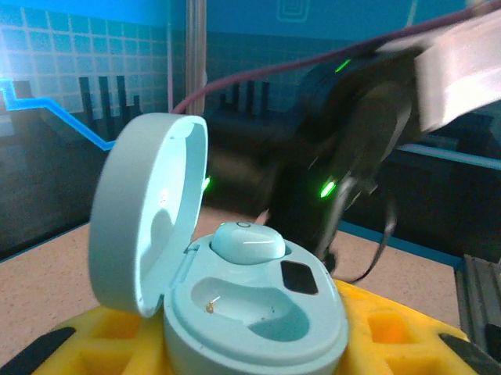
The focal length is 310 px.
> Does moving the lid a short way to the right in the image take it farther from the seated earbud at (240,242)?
no
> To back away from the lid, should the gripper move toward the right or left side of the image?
right
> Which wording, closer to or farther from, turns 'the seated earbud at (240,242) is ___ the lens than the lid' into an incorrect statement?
closer to
